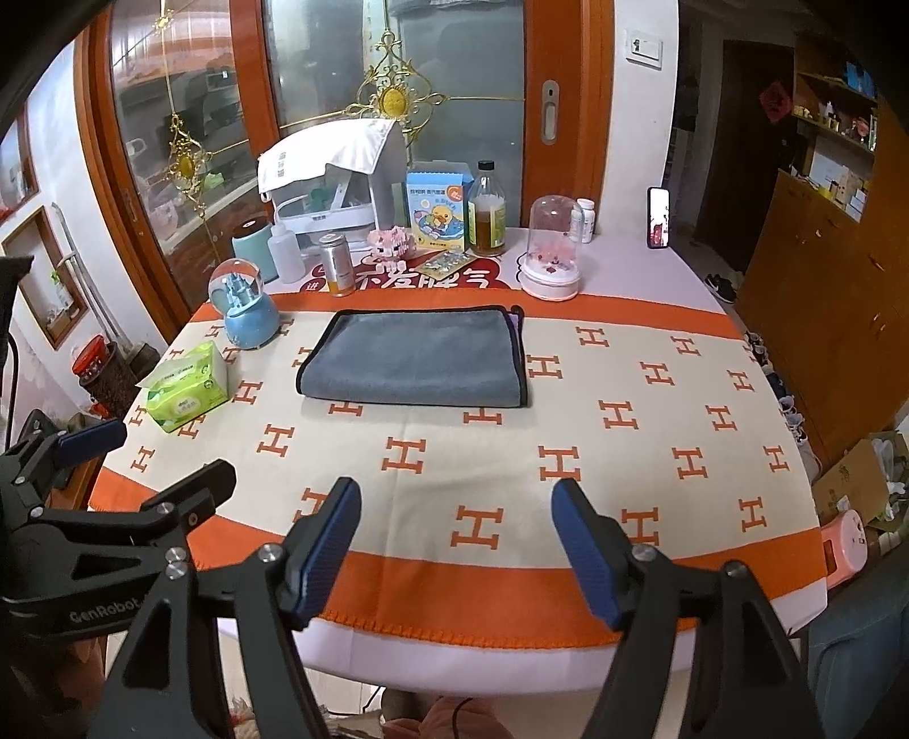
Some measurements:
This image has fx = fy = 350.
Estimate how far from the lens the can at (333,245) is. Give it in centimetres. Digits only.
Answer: 53.5
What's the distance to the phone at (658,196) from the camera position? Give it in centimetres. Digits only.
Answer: 64.9
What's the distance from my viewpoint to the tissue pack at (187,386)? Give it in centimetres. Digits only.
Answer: 39.5
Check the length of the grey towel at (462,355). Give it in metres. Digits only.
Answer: 0.303
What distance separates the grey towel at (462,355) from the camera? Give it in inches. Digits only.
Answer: 18.3
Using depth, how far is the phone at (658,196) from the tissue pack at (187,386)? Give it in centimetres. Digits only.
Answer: 103.4
